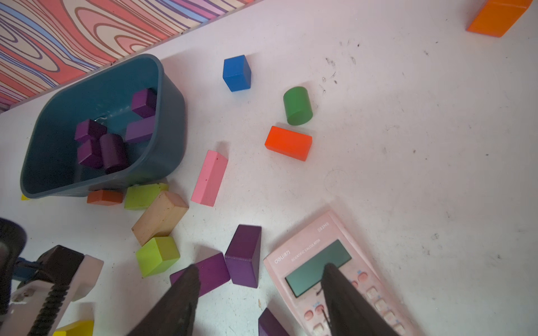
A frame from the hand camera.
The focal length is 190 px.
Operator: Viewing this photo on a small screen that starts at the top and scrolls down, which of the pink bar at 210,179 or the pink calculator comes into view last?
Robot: the pink calculator
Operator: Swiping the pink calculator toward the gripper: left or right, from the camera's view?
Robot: left
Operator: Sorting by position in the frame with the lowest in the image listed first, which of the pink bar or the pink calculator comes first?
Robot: the pink calculator
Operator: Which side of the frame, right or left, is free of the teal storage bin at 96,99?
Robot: right
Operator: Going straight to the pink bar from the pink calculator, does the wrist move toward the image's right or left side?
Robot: left
